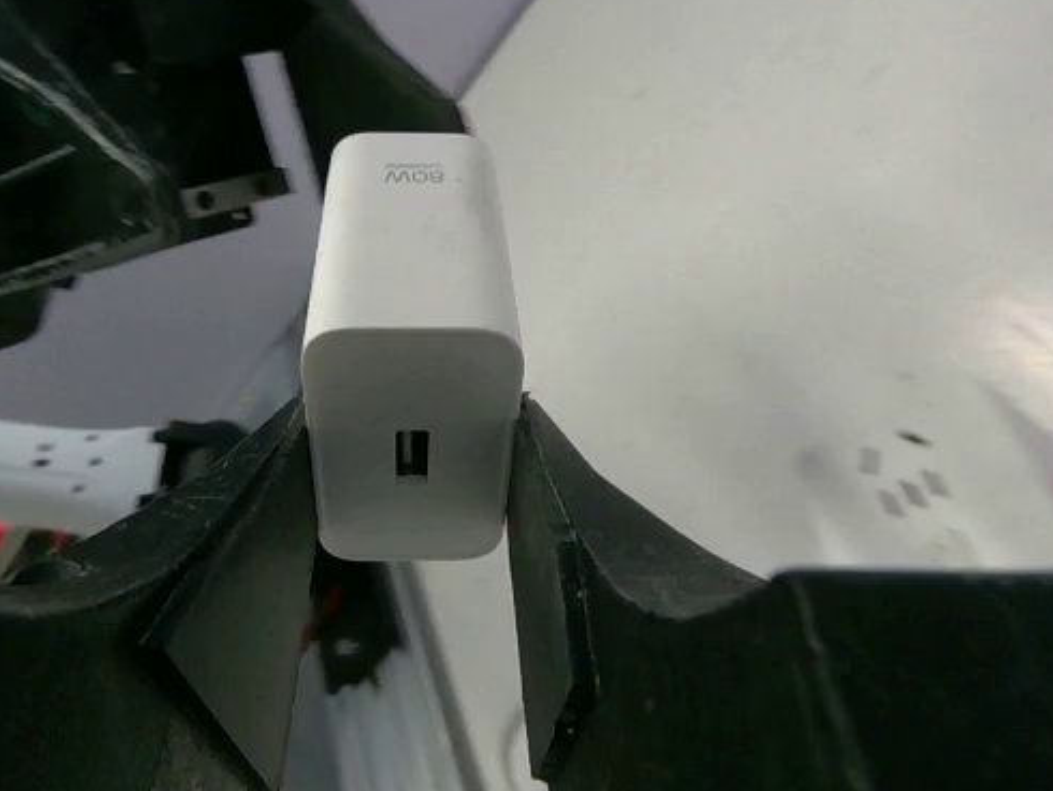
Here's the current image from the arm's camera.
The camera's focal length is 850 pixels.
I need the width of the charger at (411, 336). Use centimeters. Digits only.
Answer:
3.0
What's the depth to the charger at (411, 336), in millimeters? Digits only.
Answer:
118
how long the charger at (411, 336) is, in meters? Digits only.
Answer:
0.075
